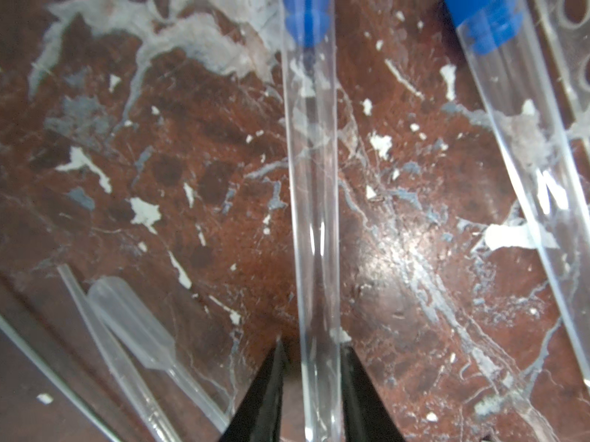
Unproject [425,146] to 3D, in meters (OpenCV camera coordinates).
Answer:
(0.044, -0.024, 0.081)

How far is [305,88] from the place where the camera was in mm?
78

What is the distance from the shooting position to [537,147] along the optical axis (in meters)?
0.079

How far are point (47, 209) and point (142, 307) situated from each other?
0.043 meters

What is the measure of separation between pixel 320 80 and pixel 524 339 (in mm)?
122

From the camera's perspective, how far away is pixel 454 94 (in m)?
0.077

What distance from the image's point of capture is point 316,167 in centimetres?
8.4

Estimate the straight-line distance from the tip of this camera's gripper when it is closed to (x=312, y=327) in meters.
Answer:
0.012

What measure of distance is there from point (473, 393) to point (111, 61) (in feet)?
0.571

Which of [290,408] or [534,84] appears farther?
[290,408]

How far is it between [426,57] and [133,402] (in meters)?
0.157

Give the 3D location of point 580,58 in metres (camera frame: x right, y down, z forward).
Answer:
(0.092, -0.049, 0.073)

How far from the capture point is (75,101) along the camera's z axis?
82 mm

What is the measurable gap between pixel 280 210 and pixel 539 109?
92 millimetres

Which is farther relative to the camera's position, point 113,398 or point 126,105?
point 113,398

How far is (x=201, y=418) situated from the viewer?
104 millimetres

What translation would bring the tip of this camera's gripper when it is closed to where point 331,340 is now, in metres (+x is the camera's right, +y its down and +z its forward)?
(0.008, -0.007, 0.003)

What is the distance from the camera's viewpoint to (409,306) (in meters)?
0.092

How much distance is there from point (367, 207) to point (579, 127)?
76 mm

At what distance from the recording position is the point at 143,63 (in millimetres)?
79

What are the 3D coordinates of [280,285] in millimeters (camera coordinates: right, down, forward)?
(-5, 22, 92)

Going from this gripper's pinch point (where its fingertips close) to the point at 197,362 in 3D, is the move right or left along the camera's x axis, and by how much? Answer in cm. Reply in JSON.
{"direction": "left", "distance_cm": 4.4}

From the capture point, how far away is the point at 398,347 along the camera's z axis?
3.78 inches

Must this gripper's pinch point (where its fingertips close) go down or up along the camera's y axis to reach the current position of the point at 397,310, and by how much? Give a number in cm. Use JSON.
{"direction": "up", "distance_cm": 1.8}

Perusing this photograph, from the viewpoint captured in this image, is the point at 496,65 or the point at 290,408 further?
the point at 290,408
